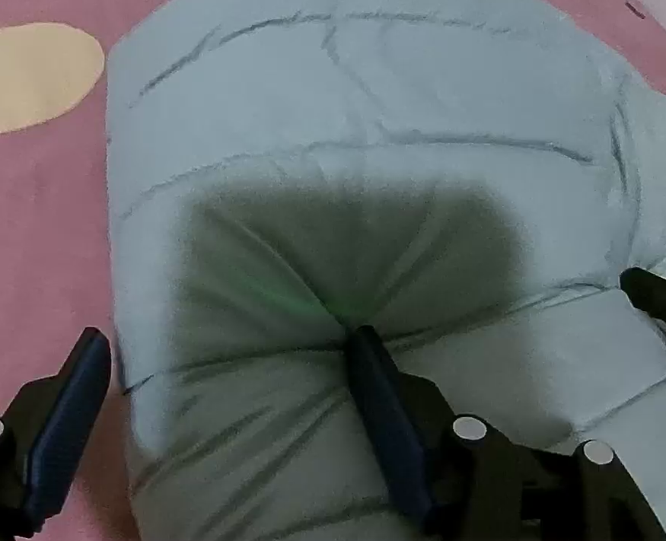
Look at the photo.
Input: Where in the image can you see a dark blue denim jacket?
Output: I'd need a view that shows the dark blue denim jacket, and this one doesn't.
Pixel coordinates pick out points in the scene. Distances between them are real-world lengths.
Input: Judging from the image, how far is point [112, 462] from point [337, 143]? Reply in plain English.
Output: The distance separating point [112, 462] and point [337, 143] is roughly 11.9 cm.
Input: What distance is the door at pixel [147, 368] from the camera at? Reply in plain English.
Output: I don't see the door anywhere in the frame.
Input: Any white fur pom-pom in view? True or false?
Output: false
